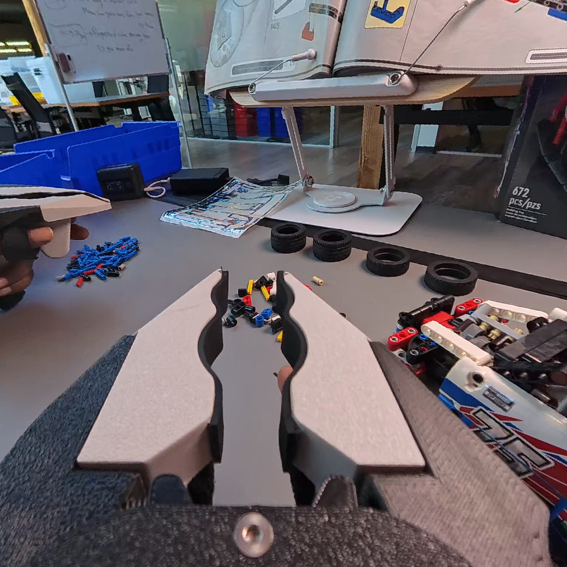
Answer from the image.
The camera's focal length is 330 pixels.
### How far from the point at (548,78) is the point at (243,88)? (in centimeters)
34.8 centimeters

### What's the camera depth reading for the point at (105,18)? (in centimeters)
253.1 centimeters

### Depth estimate for the point at (243,88), please. (in centimeters)
48.5 centimeters

### Estimate the camera's range to the point at (542,338). (in centimeters)
18.9 centimeters

### Estimate depth: the point at (403,435). (in centimeters)
6.9 centimeters

### hey which is further back, the point at (42,343) or the point at (548,78)
the point at (548,78)

